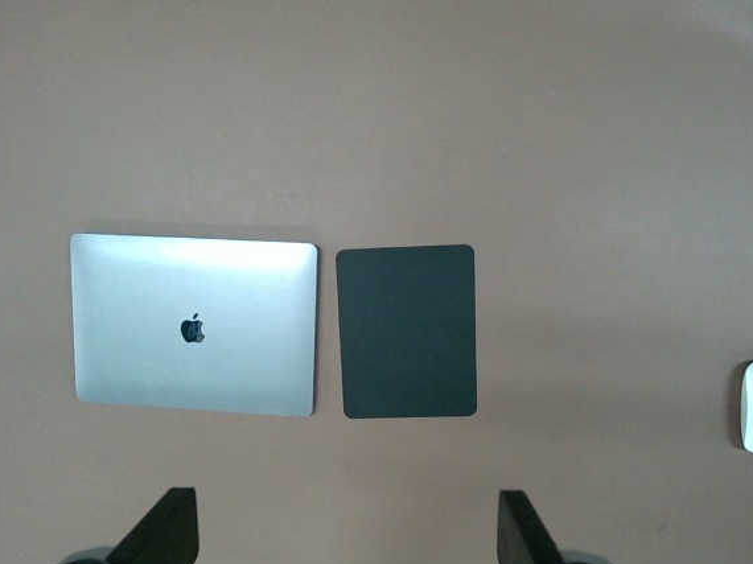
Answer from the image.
### From this vantage point, how far off is the laptop? (Unit: cm) Just the number.
62.5

### Tell me if the laptop is wider than 11 cm. Return a boolean.
true

### Sanity check: how long is the laptop really? (Unit: cm) Just the number.
30.6

